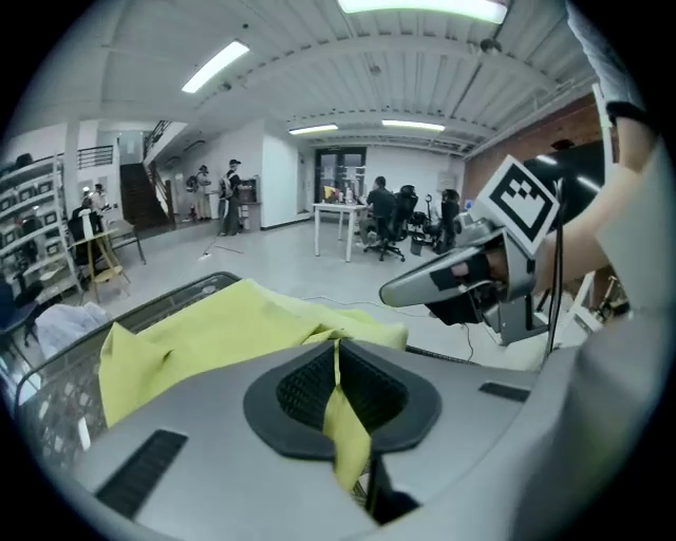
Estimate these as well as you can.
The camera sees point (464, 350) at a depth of 0.90 m.
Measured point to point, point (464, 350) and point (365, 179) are 4.86 m apart.
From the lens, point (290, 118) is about 2.96 m away.
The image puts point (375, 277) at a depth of 1.88 m.
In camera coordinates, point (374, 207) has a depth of 2.39 m.
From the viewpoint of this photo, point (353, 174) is 4.54 m away.
